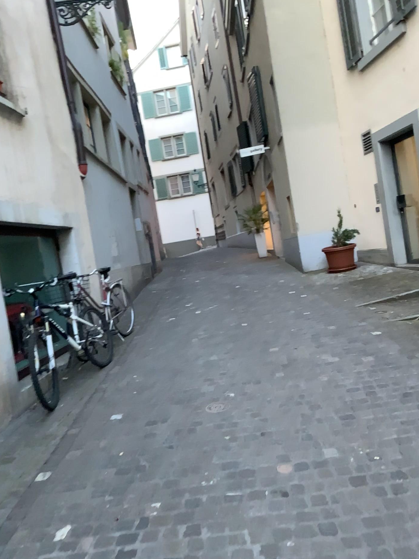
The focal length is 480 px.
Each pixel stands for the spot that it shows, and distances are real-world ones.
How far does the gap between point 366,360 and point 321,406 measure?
0.92 m

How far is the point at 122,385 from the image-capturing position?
4.30 meters

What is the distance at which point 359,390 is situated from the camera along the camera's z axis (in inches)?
135

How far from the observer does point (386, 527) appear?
2043mm

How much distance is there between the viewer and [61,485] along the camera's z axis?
2.76m

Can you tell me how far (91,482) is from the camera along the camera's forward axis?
8.97 ft

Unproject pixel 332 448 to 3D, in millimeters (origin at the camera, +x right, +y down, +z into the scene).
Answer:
(690, 947, 2719)

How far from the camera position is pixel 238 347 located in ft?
16.3

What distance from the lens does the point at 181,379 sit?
4257mm

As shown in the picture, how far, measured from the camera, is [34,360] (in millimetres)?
3839

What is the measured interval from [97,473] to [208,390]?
4.15 feet

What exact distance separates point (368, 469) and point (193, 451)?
1014 mm

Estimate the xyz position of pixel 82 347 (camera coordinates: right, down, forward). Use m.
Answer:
(-1.27, 0.67, 4.81)

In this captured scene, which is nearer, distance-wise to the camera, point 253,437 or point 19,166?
point 253,437

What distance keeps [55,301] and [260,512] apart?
2.75 meters

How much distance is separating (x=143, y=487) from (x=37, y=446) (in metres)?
1.06

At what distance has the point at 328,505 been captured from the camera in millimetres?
2244

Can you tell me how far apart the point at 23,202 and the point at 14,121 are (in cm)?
76

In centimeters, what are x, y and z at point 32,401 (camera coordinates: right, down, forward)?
(-147, 101, 401)
